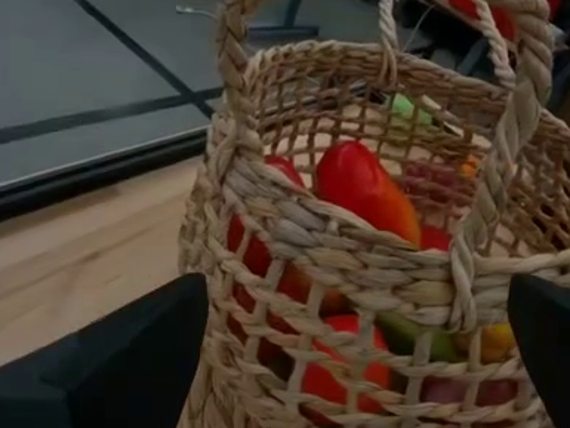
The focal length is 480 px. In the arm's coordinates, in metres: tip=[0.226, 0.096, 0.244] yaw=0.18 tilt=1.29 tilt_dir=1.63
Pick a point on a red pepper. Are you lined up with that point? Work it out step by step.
Red pepper: at (364, 187)
Spot straight below the gripper: below the picture
Offset right in the picture ≈ 0.067 m
Offset up in the picture ≈ 0.221 m
Picture right, in the arm's axes = (cos(yaw), sin(yaw)) = (cos(0.18), sin(0.18)) = (0.984, 0.179)
Picture up, in the arm's axes = (-sin(yaw), cos(yaw)) = (-0.179, 0.984)
Move = offset right * picture right + offset up * picture up = 0.067 * (0.984, 0.179) + 0.221 * (-0.179, 0.984) = (0.026, 0.229) m
Goal = tip + move = (0.226, 0.096) + (0.026, 0.229) = (0.252, 0.325) m
Distance to move = sqrt(0.026^2 + 0.229^2) = 0.230 m
Lined up (within 0.02 m)? 0.230 >= 0.02, so no
